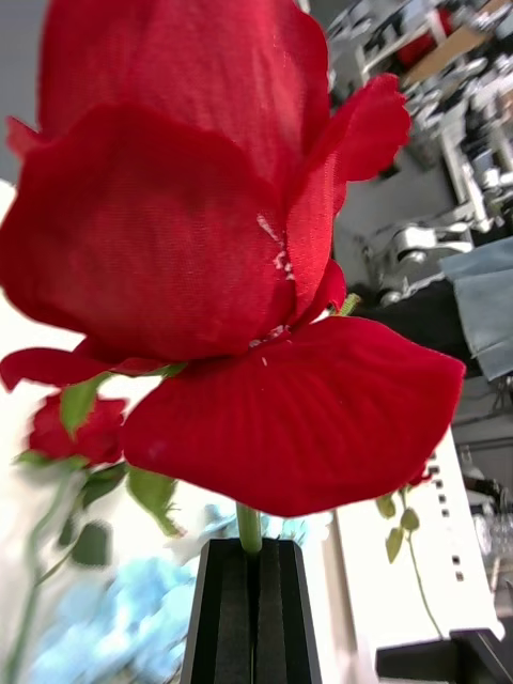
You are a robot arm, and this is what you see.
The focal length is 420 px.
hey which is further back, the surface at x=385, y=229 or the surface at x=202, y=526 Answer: The surface at x=385, y=229
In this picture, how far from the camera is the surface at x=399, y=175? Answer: 4.24 m
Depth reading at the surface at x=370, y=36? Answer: 2.22 m
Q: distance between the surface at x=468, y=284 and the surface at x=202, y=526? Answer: 1.08 m
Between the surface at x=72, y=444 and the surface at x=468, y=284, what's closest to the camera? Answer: The surface at x=72, y=444
